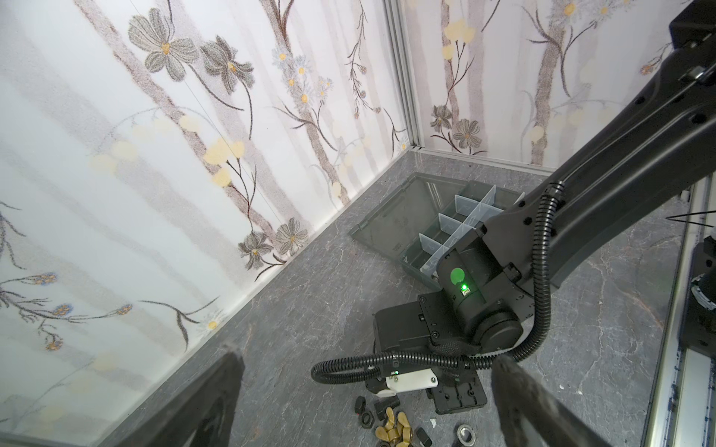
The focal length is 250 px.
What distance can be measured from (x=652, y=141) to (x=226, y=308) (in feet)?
2.558

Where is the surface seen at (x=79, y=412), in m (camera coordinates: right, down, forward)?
(-0.566, 0.357, 0.494)

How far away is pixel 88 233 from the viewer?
1.447 feet

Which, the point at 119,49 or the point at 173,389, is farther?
the point at 173,389

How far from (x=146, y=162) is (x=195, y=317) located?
13.79 inches

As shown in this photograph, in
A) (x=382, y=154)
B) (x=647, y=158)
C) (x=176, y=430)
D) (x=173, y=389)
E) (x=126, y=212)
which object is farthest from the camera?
(x=382, y=154)

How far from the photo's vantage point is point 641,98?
179mm

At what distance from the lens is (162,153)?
480mm

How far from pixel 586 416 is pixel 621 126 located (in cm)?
36.3

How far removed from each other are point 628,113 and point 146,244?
0.719 meters

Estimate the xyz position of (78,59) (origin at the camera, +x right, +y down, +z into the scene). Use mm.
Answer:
(-437, -231, 380)

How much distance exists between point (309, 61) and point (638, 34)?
67.4 centimetres

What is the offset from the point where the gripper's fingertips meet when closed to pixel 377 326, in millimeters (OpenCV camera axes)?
(12, 46, 150)

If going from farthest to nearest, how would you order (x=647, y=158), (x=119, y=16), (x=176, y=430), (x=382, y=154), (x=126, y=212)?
(x=382, y=154) → (x=126, y=212) → (x=119, y=16) → (x=647, y=158) → (x=176, y=430)

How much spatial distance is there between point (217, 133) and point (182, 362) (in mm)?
508

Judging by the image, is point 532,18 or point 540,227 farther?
point 532,18

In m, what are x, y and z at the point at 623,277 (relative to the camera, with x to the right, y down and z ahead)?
(0.449, 0.092, 0.431)

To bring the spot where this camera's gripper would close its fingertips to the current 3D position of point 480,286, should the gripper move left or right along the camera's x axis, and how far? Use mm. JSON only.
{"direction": "right", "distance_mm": 97}

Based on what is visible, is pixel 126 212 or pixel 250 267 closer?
pixel 126 212

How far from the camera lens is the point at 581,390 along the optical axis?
35.0 cm

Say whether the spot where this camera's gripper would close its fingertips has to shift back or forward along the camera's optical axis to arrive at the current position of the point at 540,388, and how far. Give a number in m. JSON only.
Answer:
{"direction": "back", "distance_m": 0.021}

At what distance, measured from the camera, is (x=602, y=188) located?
0.173 metres

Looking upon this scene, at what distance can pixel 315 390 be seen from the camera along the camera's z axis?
44.6 cm

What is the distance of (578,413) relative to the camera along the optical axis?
1.103ft

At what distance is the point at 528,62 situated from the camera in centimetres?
59.9

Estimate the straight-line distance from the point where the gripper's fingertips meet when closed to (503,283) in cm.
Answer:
14.9

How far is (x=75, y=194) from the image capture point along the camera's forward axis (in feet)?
1.369
